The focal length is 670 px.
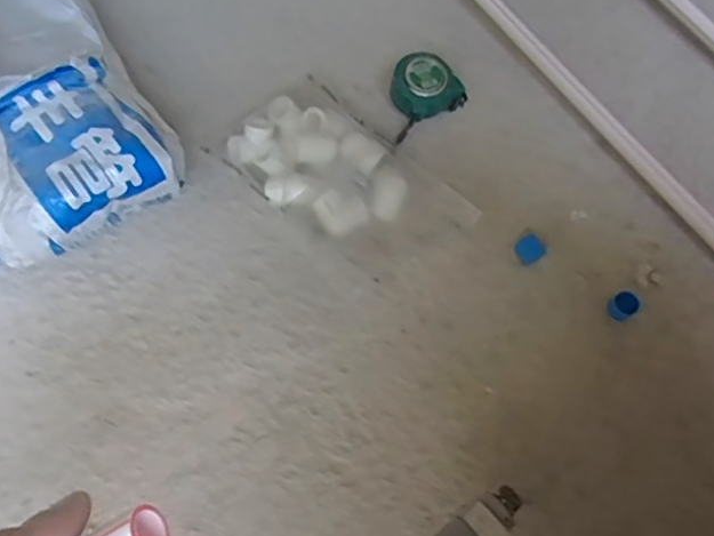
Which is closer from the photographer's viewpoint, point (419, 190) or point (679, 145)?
point (419, 190)

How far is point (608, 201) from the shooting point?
2.178 ft

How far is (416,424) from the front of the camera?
0.581 m

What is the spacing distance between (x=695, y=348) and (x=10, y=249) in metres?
0.602

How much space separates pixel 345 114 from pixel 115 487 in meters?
0.395

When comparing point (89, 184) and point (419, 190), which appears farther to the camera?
point (419, 190)

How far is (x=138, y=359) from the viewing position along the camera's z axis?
60.4 cm

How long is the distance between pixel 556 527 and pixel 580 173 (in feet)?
1.114

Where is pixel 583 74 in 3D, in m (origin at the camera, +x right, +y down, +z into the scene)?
(0.247, -0.211, 0.725)

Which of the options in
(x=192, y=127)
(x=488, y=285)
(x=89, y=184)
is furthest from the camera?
(x=192, y=127)

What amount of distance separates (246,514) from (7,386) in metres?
0.242

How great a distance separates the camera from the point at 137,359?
60.3 cm

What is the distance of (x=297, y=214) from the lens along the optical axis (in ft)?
2.087

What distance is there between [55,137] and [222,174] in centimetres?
17.1

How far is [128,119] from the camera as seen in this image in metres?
0.562

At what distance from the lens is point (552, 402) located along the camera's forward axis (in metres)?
0.590

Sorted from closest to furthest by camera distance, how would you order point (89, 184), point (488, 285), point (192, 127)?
point (89, 184) < point (488, 285) < point (192, 127)

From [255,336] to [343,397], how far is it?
3.86 inches

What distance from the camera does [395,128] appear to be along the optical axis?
2.239 ft

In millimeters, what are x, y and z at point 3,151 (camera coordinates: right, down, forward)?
(-284, -94, 542)

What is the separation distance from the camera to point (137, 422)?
1.912ft

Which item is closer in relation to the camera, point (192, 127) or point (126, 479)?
point (126, 479)

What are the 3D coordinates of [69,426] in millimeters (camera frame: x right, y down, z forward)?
(-249, 137, 582)
